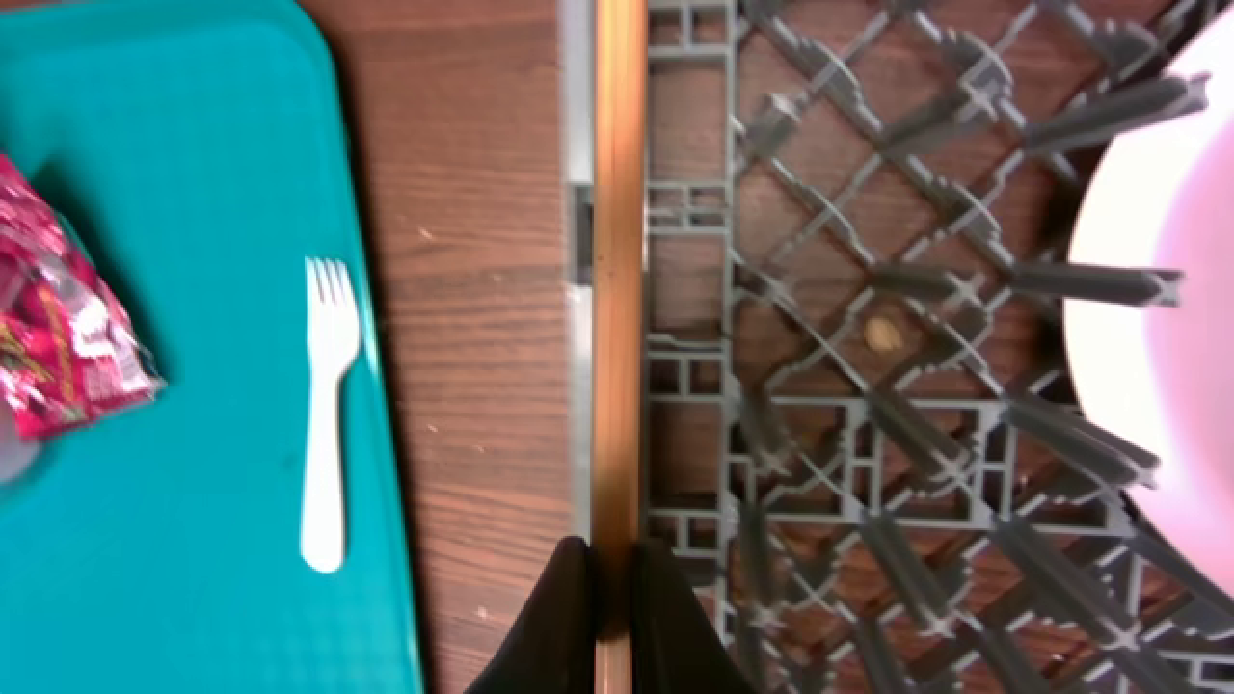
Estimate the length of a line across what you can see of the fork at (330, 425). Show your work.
True span ≈ 16.2 cm
Opposite edges: (328, 571), (333, 261)
Span in the image = √((333 - 328)² + (571 - 261)²) = 310 px
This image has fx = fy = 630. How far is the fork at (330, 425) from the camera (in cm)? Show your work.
Depth = focal length · true span / span in the image = 630 · 16.2 / 310 = 32.9 cm
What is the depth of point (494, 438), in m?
0.31
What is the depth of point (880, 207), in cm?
26.3
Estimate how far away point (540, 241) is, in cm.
28.8
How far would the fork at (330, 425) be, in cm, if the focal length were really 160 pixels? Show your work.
Depth = focal length · true span / span in the image = 160 · 16.2 / 310 = 8.4 cm
